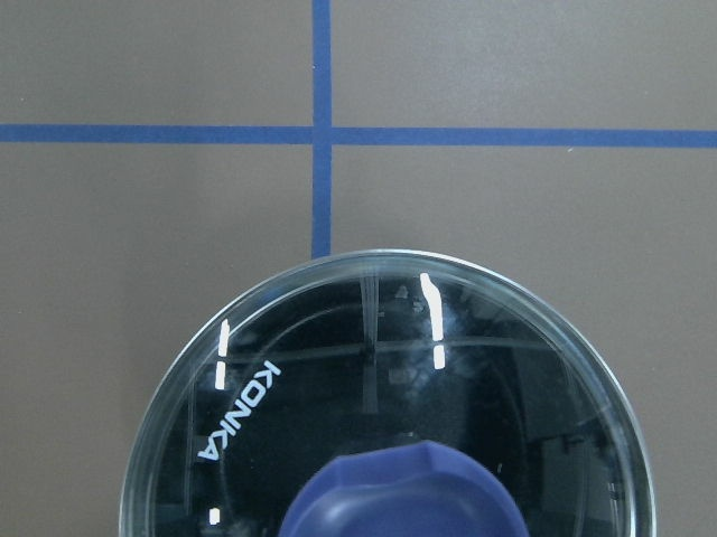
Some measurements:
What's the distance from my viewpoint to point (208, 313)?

27.2 centimetres

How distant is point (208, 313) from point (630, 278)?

22.6 centimetres

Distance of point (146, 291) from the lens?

27.3 centimetres

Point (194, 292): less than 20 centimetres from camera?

No

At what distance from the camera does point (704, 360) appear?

27.8 centimetres

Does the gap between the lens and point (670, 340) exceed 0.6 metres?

No

